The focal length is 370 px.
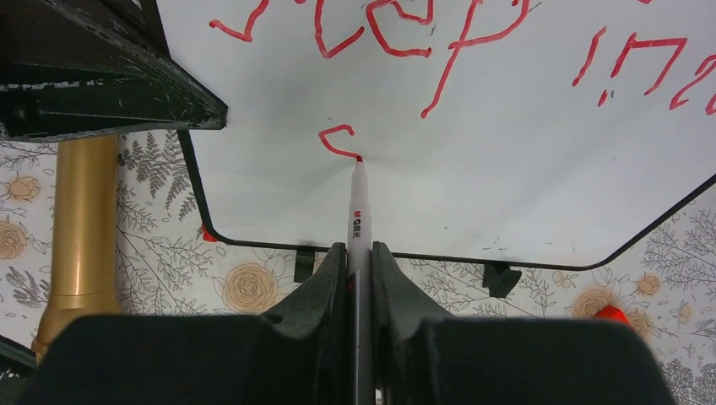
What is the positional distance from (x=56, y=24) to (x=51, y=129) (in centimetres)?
4.2

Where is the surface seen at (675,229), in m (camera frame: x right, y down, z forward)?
(0.276, 0.021, 0.317)

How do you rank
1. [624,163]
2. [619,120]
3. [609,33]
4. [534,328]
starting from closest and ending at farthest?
[534,328] < [609,33] < [619,120] < [624,163]

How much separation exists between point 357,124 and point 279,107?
0.038m

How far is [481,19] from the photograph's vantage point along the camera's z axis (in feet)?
0.451

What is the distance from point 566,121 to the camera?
0.173 meters

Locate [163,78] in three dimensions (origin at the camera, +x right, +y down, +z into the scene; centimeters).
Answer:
(-8.1, -5.2, 14.8)

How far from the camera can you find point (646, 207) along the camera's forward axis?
0.722 ft

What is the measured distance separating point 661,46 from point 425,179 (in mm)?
115

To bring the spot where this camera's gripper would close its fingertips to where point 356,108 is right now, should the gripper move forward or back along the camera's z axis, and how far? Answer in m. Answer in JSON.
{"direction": "forward", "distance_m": 0.020}

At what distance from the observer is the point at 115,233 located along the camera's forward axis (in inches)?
9.94

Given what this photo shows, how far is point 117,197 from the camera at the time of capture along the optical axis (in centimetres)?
26.5

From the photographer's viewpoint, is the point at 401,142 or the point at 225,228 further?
the point at 225,228

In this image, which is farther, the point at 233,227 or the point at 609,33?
the point at 233,227

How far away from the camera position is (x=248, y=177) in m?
0.207

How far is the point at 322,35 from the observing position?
14.3 cm

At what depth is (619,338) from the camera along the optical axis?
0.107 feet

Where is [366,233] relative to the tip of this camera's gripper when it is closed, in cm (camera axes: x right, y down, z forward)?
(0.3, -0.7, 0.2)

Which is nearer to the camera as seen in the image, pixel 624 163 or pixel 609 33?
pixel 609 33

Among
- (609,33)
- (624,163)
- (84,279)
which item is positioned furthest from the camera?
(84,279)

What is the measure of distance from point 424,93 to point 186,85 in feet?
0.337

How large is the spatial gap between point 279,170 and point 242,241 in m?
0.085

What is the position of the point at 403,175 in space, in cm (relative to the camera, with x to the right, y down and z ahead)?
(2.3, -1.7, 20.4)

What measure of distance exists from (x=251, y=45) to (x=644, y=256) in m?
0.355

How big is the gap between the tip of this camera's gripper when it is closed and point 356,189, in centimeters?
3.6

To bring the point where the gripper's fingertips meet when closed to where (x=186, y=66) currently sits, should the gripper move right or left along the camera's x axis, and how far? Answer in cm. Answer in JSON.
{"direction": "left", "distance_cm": 7.4}

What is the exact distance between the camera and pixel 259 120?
0.176m
